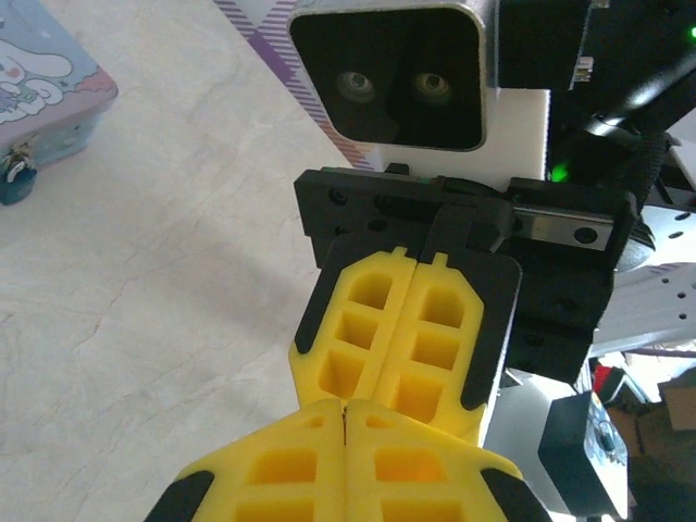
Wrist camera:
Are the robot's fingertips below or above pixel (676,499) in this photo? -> above
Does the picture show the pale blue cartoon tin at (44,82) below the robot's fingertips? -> no
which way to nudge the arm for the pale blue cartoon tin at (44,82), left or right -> left
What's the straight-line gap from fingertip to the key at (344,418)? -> 13 mm
